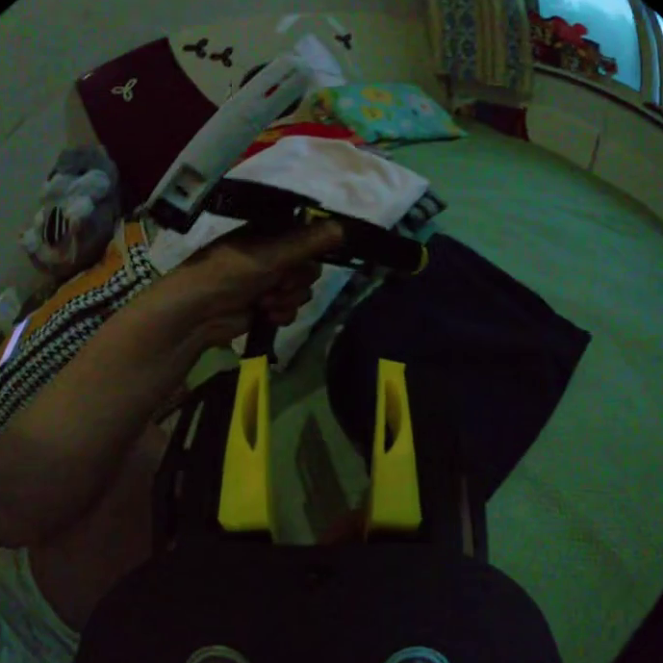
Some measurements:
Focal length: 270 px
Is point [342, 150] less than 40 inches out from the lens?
Yes.
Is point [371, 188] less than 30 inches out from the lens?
Yes.
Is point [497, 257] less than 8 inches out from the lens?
No.
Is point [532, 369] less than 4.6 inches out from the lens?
No.
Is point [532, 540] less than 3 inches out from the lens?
No.
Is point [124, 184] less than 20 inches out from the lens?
No.
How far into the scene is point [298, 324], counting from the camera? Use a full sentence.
The photo places point [298, 324] at a depth of 13.1 inches.
